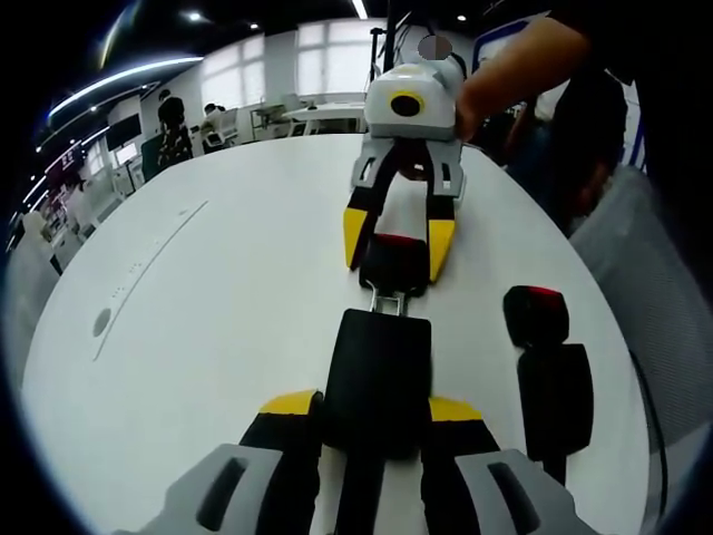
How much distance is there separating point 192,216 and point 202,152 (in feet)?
12.132

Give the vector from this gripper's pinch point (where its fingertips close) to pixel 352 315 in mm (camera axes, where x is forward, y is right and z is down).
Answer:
(7, -12, -44)

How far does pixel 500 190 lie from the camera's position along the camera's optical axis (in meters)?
0.352

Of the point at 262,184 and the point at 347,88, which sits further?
the point at 347,88

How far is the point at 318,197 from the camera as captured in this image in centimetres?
29.2

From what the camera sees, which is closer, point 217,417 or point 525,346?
point 217,417

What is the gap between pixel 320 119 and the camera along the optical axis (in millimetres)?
1570

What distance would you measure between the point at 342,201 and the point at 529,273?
236 millimetres

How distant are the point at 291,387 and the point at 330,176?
1.054ft

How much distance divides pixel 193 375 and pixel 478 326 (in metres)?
0.214

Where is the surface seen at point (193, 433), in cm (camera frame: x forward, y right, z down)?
(9.8, -11.3, 9.4)

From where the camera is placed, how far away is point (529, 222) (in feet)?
0.918

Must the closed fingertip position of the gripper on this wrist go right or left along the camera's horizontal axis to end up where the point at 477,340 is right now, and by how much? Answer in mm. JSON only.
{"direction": "right", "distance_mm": 74}

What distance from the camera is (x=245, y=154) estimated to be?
506mm

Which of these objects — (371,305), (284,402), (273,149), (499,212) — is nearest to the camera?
(284,402)

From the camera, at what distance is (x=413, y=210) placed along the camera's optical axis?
0.894 ft

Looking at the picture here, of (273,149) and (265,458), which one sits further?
(273,149)

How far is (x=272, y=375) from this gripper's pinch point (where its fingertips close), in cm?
6.8

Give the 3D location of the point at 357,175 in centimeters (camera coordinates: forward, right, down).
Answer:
(19.3, -1.1, -9.9)

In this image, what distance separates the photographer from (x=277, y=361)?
0.462ft

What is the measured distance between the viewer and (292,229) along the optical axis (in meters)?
0.241

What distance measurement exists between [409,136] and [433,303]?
0.498ft

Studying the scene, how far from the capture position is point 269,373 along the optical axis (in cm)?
13.4

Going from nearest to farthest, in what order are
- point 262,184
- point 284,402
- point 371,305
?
point 284,402 → point 371,305 → point 262,184

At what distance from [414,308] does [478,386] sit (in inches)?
2.89

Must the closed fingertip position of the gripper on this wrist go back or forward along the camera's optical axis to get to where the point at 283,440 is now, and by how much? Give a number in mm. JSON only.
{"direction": "back", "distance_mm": 50}

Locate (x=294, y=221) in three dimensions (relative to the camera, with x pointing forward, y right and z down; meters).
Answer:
(0.253, -0.085, -0.075)
